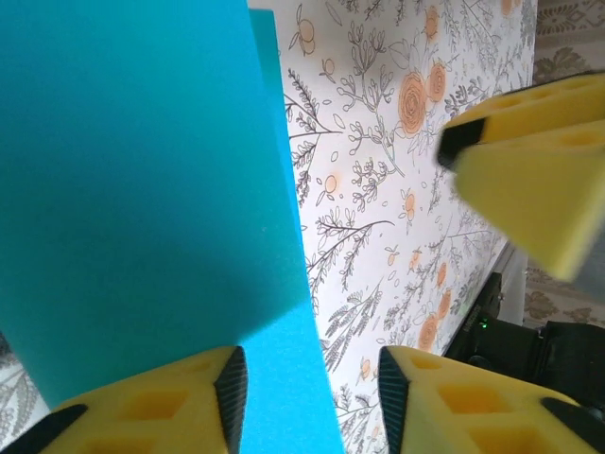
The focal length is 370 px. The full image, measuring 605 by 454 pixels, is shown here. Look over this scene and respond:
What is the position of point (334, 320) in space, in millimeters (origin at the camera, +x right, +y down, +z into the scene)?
(16, 52, 208)

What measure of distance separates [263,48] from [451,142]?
78 millimetres

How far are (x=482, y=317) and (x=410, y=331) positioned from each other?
0.577 ft

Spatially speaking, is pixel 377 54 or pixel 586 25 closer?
pixel 377 54

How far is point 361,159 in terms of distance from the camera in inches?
8.00

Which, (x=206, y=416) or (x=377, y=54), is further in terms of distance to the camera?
(x=377, y=54)

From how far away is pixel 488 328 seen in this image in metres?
0.408

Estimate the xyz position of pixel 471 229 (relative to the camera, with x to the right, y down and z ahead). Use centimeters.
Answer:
(17.0, 0.2, 37.7)

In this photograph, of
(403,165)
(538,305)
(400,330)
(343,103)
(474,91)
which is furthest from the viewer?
(538,305)

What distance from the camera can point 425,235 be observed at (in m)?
0.290

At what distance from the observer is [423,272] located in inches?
11.77

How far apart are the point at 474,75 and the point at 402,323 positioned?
8.60 inches

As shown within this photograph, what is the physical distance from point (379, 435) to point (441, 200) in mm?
193

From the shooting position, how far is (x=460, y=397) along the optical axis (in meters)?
0.070

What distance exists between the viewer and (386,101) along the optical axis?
0.700 feet

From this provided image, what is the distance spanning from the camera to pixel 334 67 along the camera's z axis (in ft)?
0.567

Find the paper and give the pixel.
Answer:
(142, 189)

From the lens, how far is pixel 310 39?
0.158 metres
